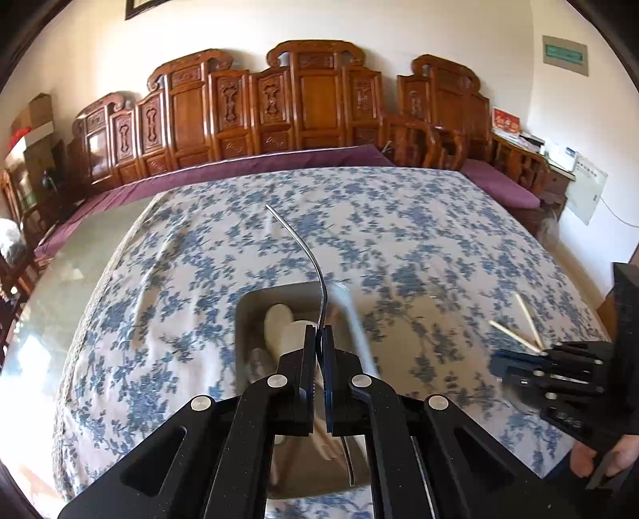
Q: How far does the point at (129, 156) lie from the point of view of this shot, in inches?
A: 39.9 inches
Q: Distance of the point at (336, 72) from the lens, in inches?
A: 38.2 inches
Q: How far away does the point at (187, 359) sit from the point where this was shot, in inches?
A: 9.9 inches
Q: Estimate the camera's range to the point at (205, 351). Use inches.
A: 10.3 inches
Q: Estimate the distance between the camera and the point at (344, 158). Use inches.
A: 40.1 inches
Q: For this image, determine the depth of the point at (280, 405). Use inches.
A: 2.9 inches
